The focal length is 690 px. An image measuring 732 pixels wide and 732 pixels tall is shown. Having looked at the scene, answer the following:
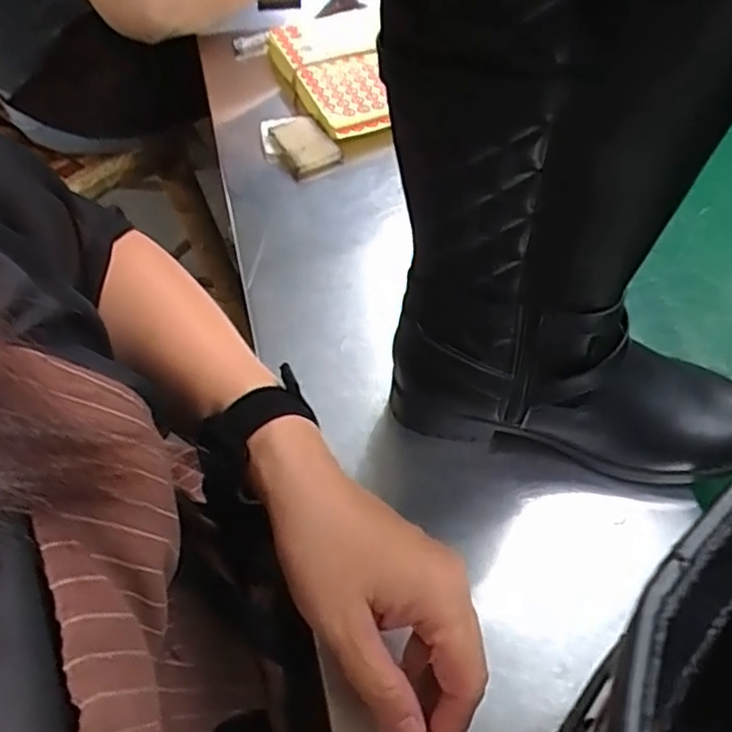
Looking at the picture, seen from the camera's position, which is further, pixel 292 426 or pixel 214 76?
pixel 214 76

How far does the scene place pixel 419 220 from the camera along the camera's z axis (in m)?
0.335

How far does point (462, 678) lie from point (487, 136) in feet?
0.710

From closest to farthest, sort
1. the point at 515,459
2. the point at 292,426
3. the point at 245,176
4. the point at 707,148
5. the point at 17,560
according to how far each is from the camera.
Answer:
the point at 17,560 < the point at 707,148 < the point at 292,426 < the point at 515,459 < the point at 245,176

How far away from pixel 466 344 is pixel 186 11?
47.9 cm

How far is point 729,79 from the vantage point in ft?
0.759

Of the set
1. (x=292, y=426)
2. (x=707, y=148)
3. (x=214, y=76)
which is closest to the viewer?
(x=707, y=148)

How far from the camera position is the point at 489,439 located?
44.6 centimetres

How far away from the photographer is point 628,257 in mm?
319

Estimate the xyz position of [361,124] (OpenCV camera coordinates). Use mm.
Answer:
(-4, -211, 607)

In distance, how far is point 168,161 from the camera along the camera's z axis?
41.81 inches

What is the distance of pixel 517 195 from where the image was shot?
29.7cm

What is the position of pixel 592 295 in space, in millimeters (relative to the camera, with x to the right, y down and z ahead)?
(110, -34, 338)

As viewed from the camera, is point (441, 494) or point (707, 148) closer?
point (707, 148)

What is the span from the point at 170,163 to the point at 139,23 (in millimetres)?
409

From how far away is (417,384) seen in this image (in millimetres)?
425

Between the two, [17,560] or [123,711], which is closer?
[17,560]

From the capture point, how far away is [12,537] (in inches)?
8.11

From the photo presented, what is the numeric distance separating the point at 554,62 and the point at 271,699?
0.349 metres

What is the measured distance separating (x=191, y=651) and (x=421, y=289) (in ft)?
0.721

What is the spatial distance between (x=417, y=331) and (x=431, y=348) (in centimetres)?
1.3

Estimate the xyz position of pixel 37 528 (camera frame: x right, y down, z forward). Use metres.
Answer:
(-0.100, 0.049, 0.211)

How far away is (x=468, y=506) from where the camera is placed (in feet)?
1.466
